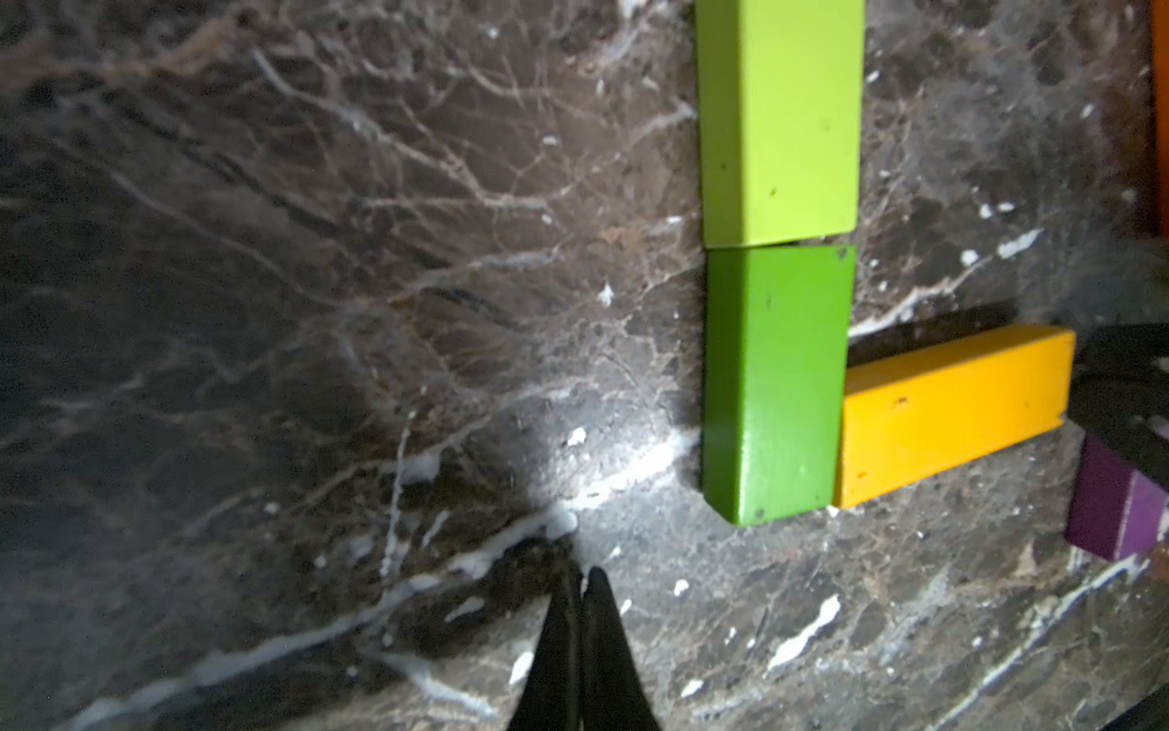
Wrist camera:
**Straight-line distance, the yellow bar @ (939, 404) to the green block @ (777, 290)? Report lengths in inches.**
2.5 inches.

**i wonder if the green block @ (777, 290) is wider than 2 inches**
Nope.

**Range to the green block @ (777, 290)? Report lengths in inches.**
3.5 inches.

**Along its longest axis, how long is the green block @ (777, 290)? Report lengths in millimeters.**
60 millimeters.

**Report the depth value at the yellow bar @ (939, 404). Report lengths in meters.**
0.110 meters.

